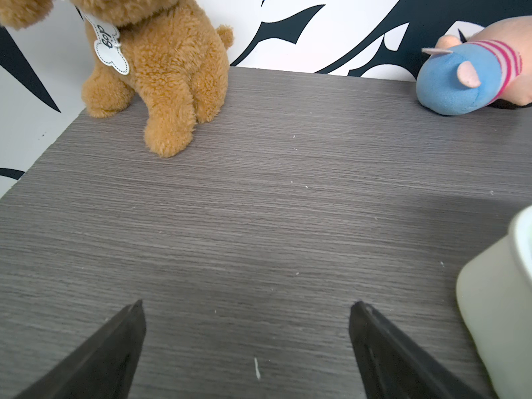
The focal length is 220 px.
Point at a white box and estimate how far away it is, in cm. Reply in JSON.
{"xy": [498, 311], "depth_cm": 12.7}
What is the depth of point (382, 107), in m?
0.31
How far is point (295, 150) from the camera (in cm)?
24.9
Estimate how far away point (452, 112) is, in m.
0.28
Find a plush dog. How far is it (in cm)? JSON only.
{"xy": [166, 69], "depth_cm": 21.3}
